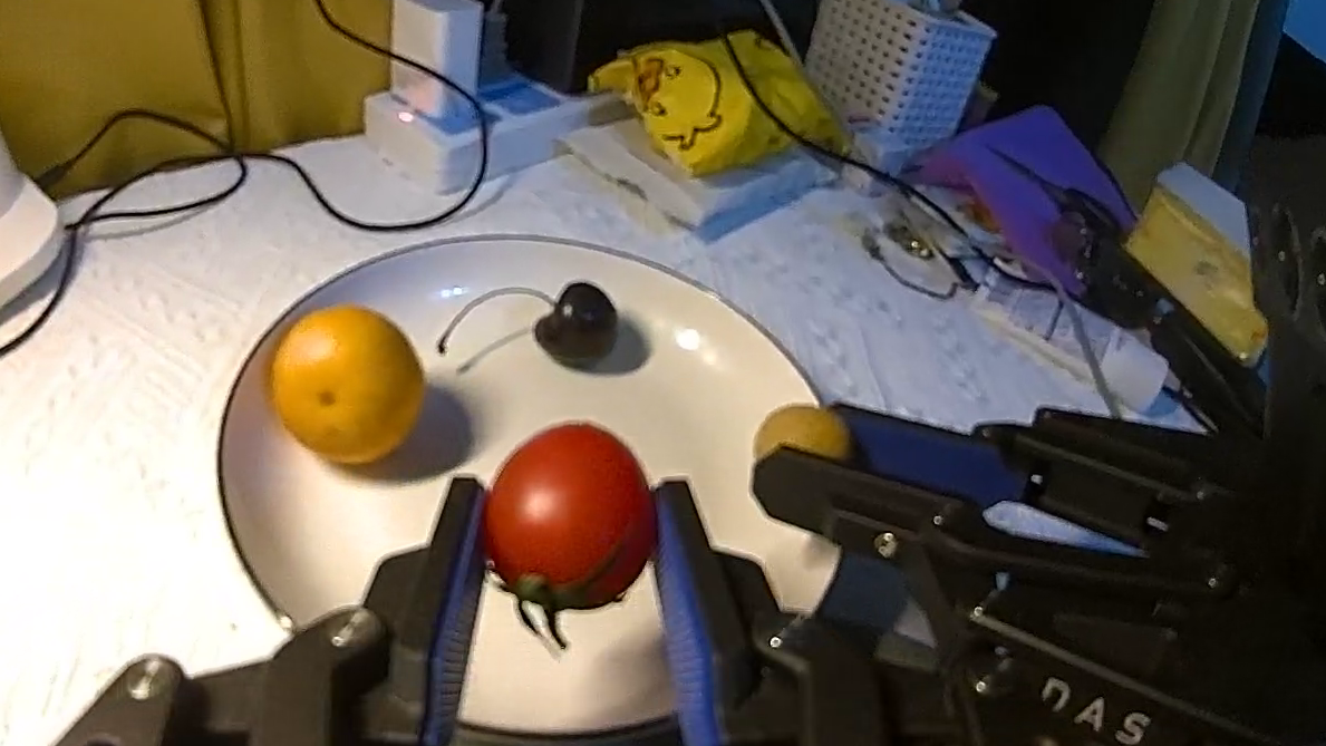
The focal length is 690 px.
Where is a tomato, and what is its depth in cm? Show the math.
Location: (571, 504)
Endpoints: (500, 577), (640, 464)
Span in pixels = √((640 − 500)² + (577 − 464)²) = 180 px
Real span ≈ 3.0 cm
Depth = focal length × real span ÷ span in pixels = 690 × 3.0 ÷ 180 = 11.5 cm
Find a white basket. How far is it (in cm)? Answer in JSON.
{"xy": [900, 71], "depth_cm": 37.2}
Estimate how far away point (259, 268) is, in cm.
26.2
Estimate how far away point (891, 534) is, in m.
0.121
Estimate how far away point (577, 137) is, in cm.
35.2
